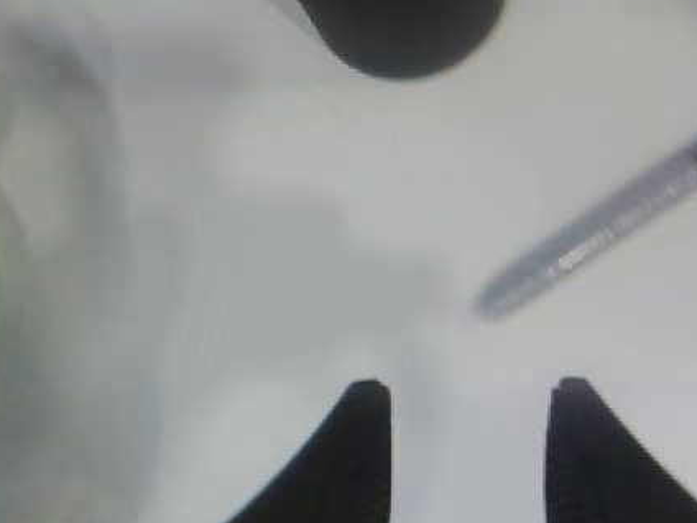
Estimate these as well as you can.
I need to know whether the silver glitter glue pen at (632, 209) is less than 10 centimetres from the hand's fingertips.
No

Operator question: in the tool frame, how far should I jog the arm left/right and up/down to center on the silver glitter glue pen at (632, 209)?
Right 6.3 centimetres; down 3.1 centimetres

